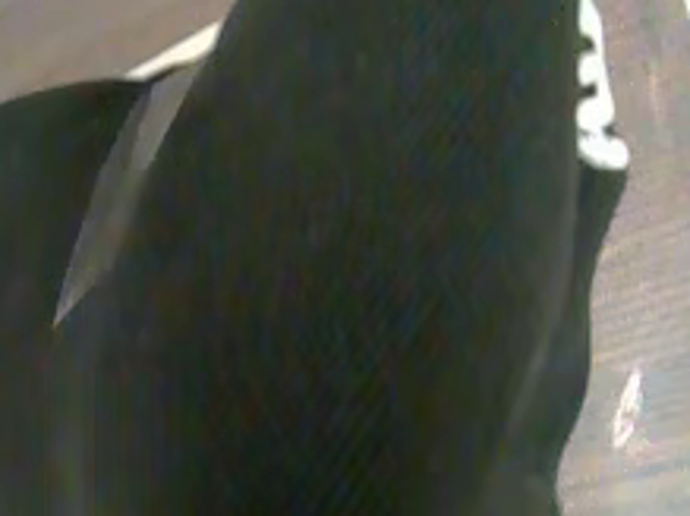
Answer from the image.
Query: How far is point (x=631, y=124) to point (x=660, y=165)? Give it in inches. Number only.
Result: 0.3
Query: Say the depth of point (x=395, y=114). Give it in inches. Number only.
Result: 2.9
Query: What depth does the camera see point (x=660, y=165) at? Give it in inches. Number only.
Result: 7.2
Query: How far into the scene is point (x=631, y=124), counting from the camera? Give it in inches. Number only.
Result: 7.2
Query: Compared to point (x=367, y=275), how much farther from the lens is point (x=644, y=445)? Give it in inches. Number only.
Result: 4.6
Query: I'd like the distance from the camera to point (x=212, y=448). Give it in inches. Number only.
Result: 2.7
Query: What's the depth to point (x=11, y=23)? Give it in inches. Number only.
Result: 8.5
